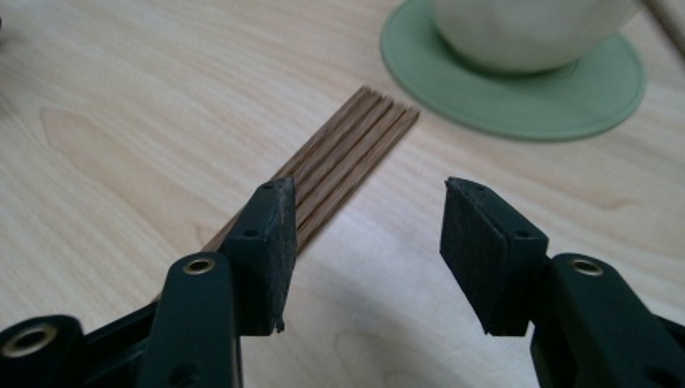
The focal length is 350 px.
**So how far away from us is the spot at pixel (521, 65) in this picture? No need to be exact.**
19 cm

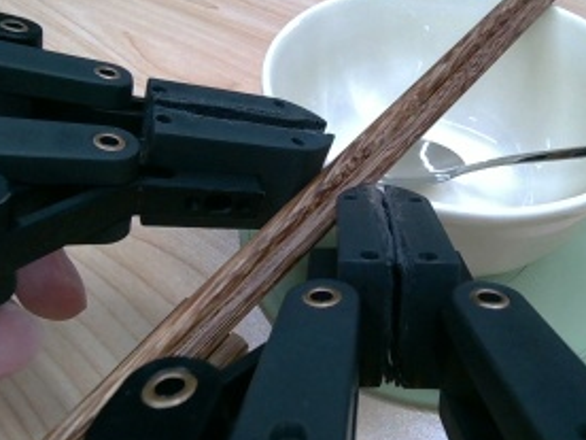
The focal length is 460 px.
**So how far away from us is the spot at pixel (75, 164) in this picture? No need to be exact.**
8 cm

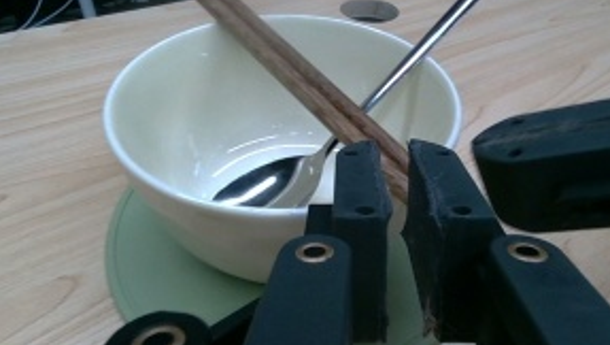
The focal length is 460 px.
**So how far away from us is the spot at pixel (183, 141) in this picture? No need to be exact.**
20 cm

